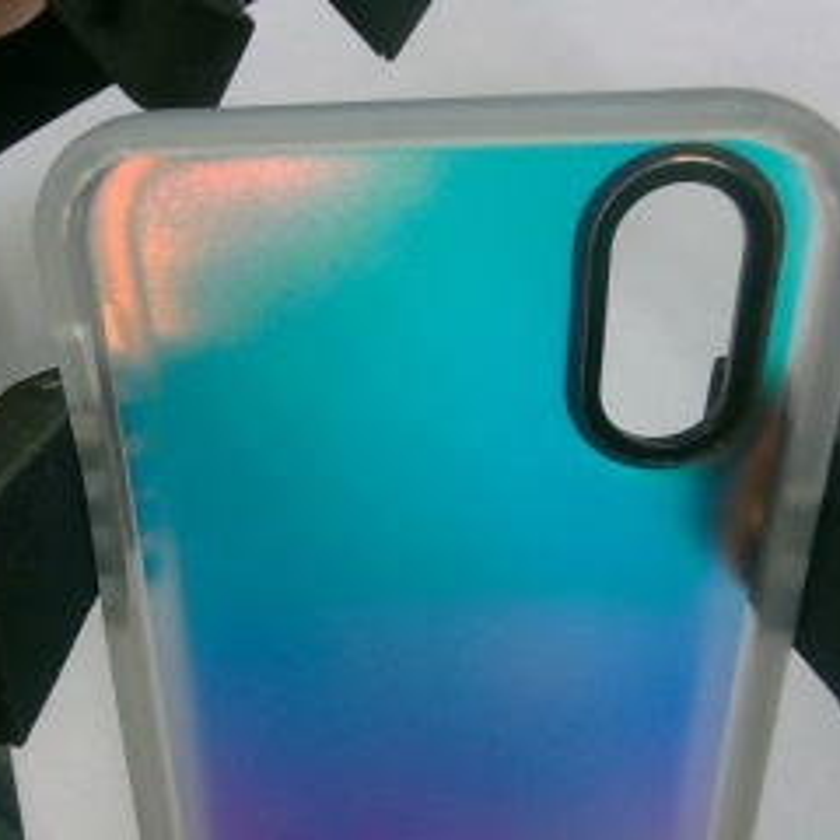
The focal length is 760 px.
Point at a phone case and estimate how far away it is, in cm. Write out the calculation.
Pixel: (446, 645)
Edges: (85, 465), (824, 465)
Size in the image = 824 − 85 = 739 px
Real size ≈ 7.3 cm
Depth = focal length × real size / size in the image = 760 × 7.3 / 739 = 7.5 cm
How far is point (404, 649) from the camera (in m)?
0.083
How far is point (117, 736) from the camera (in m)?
0.242
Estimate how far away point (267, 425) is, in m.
0.074
